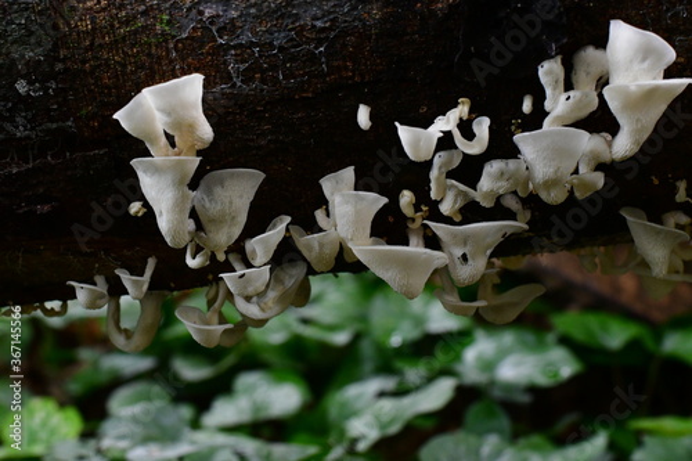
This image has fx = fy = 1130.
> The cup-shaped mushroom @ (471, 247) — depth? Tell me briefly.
340 mm, roughly.
